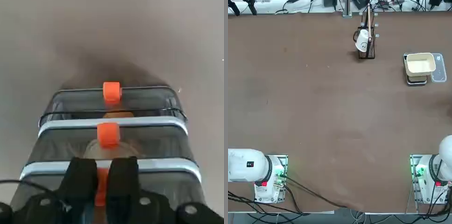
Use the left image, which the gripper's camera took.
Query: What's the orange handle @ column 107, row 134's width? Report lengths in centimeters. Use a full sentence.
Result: The real-world width of the orange handle @ column 107, row 134 is close to 1.7 centimetres.
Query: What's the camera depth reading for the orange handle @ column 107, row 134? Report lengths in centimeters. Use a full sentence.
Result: The distance between the lens and the orange handle @ column 107, row 134 is 20.2 centimetres.
